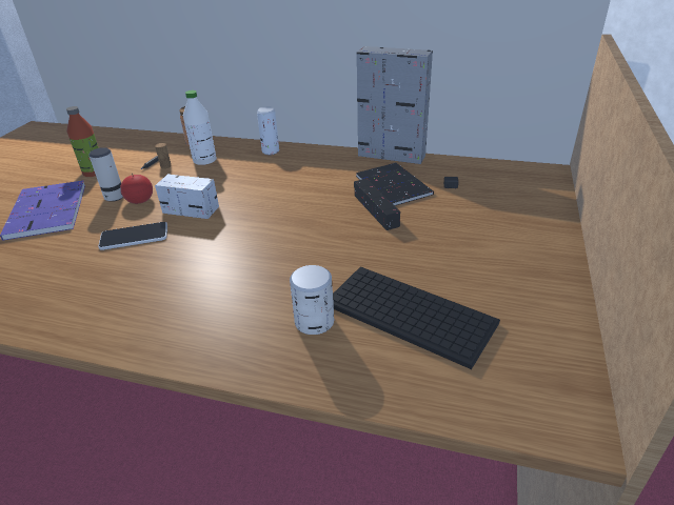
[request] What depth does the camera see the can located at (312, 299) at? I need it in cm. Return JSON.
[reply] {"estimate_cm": 89}
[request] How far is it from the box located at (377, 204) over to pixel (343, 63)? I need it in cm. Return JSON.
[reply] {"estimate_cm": 59}
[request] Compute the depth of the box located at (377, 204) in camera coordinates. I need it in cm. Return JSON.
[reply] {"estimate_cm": 122}
